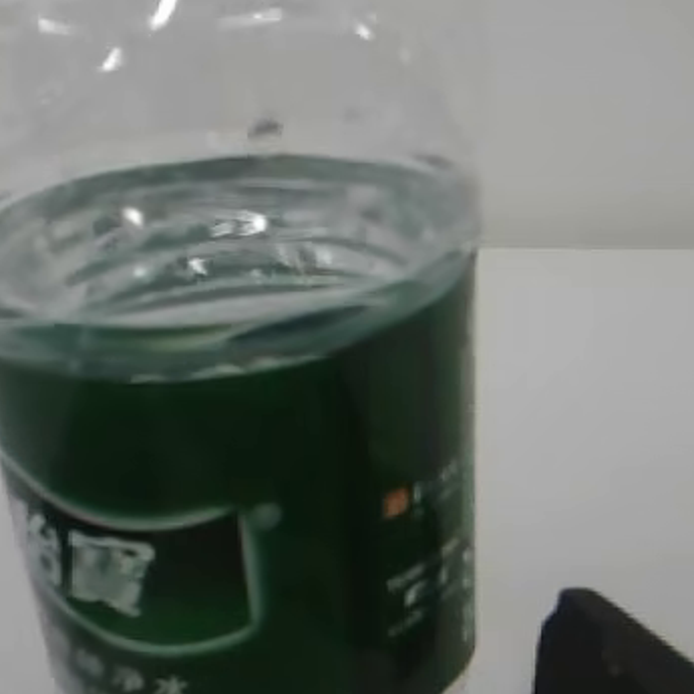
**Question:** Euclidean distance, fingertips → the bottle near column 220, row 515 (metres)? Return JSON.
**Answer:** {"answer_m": 0.03}

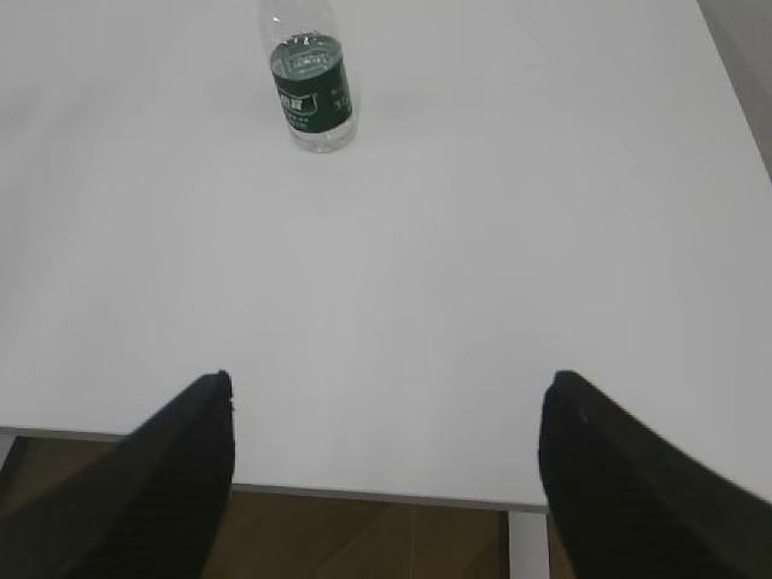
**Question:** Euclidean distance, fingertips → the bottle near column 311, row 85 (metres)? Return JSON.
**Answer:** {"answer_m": 0.39}

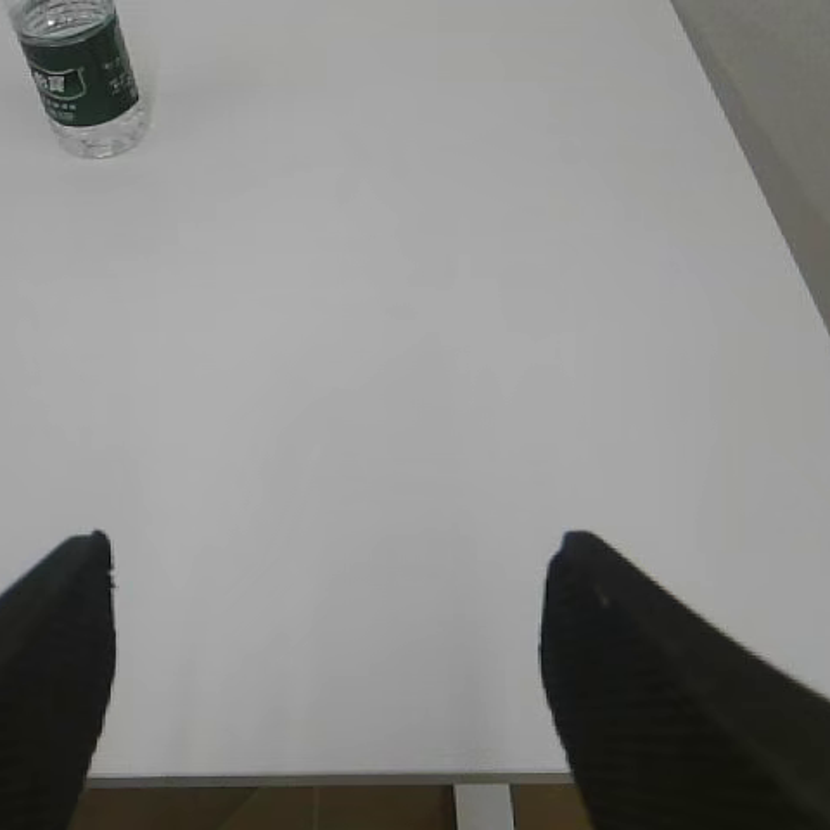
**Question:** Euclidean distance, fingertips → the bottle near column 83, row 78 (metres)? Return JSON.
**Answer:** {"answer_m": 0.45}

